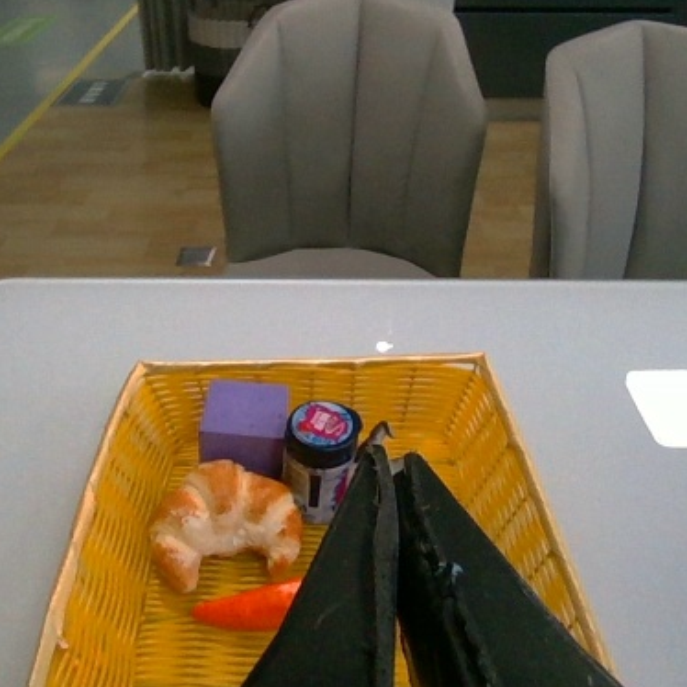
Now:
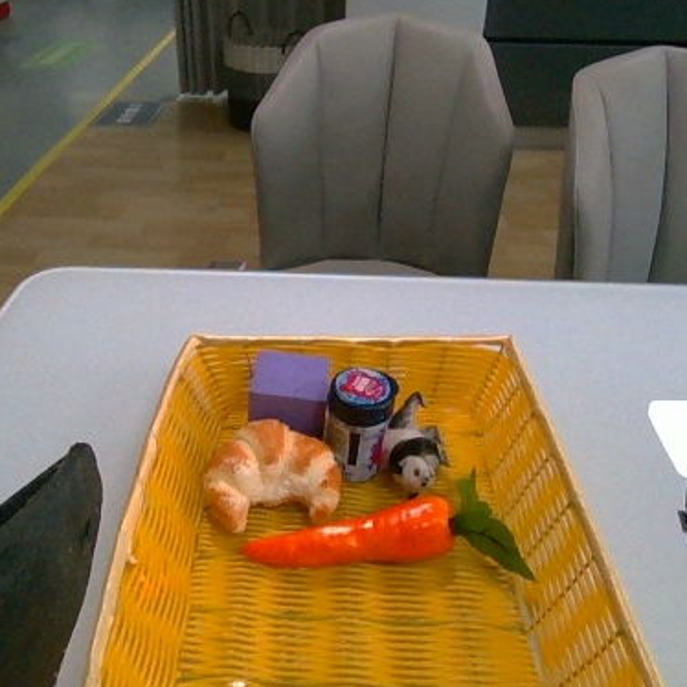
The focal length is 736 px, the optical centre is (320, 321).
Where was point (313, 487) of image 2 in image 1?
[270, 537]
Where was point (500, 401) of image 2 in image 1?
[474, 426]
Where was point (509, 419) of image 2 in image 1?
[484, 448]
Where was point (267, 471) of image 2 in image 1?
[219, 521]
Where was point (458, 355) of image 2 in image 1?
[428, 375]
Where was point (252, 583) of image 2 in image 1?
[204, 650]
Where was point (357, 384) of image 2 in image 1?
[316, 422]
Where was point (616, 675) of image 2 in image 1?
out of view
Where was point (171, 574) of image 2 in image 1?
[111, 648]
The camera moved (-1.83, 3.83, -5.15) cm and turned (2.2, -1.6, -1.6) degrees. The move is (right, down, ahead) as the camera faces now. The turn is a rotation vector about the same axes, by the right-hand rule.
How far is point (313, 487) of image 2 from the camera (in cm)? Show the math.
Same point in image 1: (270, 537)
Lens distortion: small
Corrected for the turn = (270, 537) rotated by (-2.2, 1.6, 1.6) degrees = (284, 566)
Disparity in y = 566 - 487 = 79 px
Pixels from centre = 566 - 321 = 245 px
Depth = (focal length * move down - pixels from centre * move ahead) / disparity = (736 * 3.83 - 245 * (-5.15)) / 79 = (2818.88 - (-1261.75)) / 79 = 4080.63 / 79 = 51.7 cm
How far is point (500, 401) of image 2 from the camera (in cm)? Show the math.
Same point in image 1: (474, 426)
Lens distortion: small
Corrected for the turn = (474, 426) rotated by (-2.2, 1.6, 1.6) degrees = (493, 460)
Disparity in y = 460 - 401 = 59 px
Pixels from centre = 460 - 321 = 139 px
Depth = (focal length * move down - pixels from centre * move ahead) / disparity = (736 * 3.83 - 139 * (-5.15)) / 59 = (2818.88 - (-715.85)) / 59 = 3534.73 / 59 = 59.9 cm
